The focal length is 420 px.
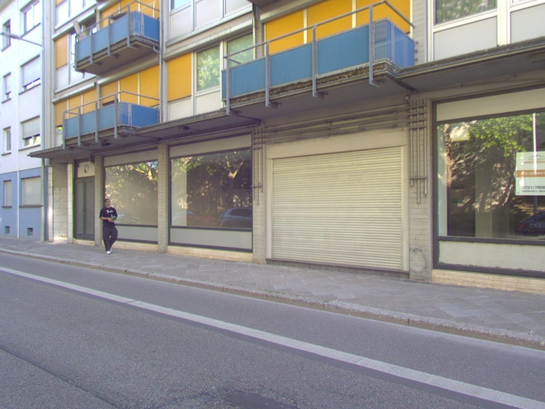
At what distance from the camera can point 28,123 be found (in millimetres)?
19790

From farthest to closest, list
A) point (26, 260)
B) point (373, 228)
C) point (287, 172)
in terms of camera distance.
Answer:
point (26, 260) > point (287, 172) > point (373, 228)

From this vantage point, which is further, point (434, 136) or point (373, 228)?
point (373, 228)

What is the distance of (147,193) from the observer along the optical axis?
671 inches

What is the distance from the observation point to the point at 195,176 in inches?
753

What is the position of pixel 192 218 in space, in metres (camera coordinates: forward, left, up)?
(18.89, 3.67, -0.61)

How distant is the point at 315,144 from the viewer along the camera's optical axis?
31.5 ft

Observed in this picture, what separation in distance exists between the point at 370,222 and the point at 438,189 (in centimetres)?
148

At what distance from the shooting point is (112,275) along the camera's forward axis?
10224mm

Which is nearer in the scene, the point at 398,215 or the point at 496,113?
the point at 496,113

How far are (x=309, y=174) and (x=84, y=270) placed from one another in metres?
6.56

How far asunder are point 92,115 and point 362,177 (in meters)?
8.98

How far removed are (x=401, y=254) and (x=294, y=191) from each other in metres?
2.87

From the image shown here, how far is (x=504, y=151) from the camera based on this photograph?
502 inches

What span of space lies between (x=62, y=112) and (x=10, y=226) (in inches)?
304

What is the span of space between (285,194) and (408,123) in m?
3.25

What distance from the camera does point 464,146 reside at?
12.5m

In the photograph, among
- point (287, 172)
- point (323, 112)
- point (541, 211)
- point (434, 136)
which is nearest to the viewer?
point (434, 136)

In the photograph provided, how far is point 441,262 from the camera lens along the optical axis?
7.96 meters

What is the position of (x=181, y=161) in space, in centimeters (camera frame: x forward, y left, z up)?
(1336, 295, 135)

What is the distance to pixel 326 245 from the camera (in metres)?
9.44

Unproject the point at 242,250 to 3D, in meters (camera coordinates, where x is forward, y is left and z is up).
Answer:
(10.96, 0.81, -1.16)
